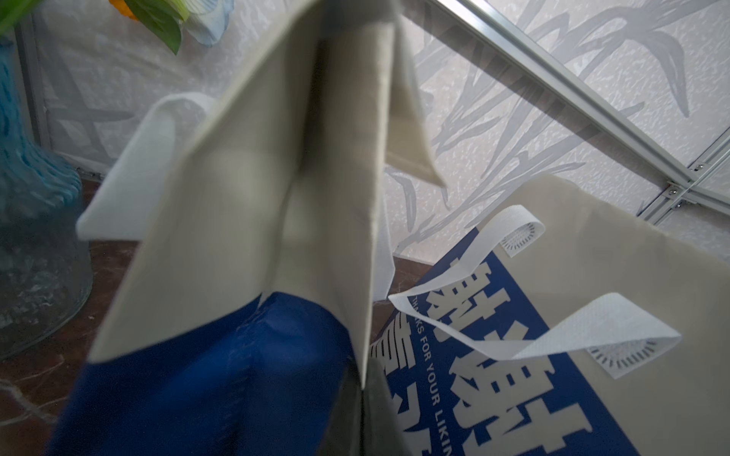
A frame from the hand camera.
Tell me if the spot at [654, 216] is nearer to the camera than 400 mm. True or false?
False
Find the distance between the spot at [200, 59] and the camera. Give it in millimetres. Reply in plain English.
The z-distance from the camera to the spot at [200, 59] is 337 mm.
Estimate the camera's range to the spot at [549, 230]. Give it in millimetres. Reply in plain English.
The distance between the lens and the spot at [549, 230] is 190 mm.
